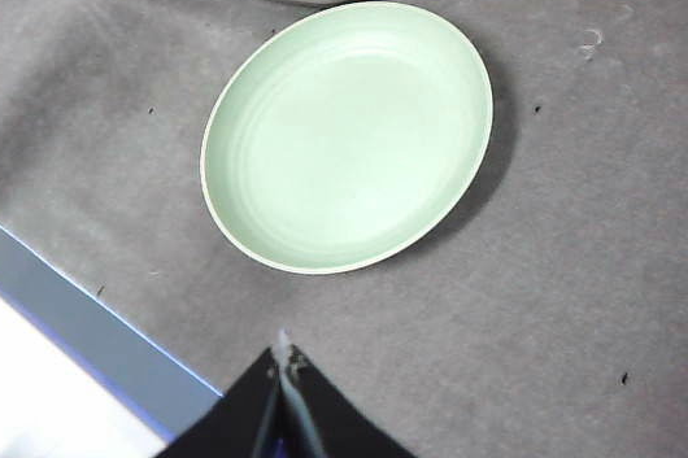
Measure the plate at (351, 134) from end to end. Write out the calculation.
Physical size ≈ 19.5 cm
Edges: (215, 222), (478, 54)
Size in the image = sqrt((478 - 215)^2 + (222 - 54)^2) = 312 px
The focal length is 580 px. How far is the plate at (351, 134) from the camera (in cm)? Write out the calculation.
Depth = focal length * physical size / size in the image = 580 * 19.5 / 312 = 36.2 cm
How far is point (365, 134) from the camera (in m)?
0.39
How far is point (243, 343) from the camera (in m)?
0.38
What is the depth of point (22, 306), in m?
0.47
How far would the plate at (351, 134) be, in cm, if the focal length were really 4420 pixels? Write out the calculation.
Depth = focal length * physical size / size in the image = 4420 * 19.5 / 312 = 276.2 cm
